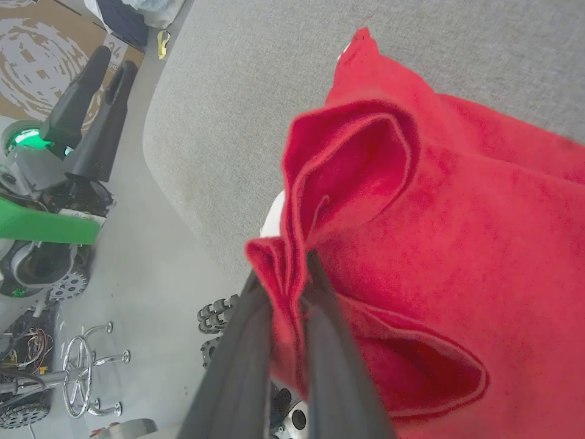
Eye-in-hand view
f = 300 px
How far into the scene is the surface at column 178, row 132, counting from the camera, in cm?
36.5
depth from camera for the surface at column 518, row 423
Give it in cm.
12.7
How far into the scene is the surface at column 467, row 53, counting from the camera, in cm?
16.9
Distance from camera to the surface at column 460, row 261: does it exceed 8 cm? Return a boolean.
true
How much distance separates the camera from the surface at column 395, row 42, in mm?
196
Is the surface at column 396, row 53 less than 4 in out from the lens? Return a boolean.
false
